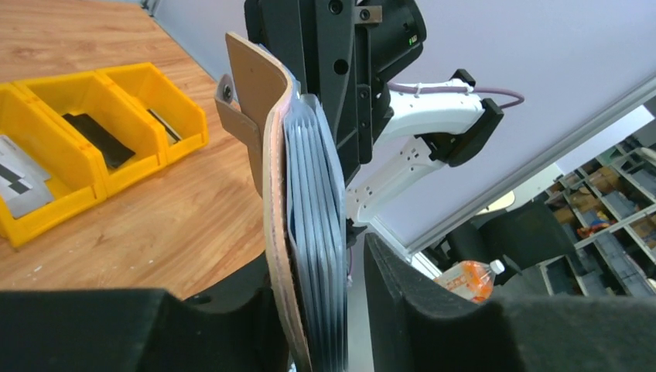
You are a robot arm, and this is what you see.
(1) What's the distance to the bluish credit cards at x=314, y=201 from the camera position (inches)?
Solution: The z-distance from the camera to the bluish credit cards at x=314, y=201 is 3.4 inches.
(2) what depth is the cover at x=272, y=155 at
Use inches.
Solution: The z-distance from the camera to the cover at x=272, y=155 is 3.4 inches.
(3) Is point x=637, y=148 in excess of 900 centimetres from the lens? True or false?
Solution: false
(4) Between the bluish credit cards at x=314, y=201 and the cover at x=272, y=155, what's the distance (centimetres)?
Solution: The bluish credit cards at x=314, y=201 and the cover at x=272, y=155 are 1.6 centimetres apart.
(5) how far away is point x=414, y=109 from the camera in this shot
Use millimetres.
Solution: The camera sees point x=414, y=109 at a depth of 378 millimetres.
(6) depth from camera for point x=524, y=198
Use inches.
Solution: Relative to the camera, point x=524, y=198 sits at a depth of 123.9 inches.
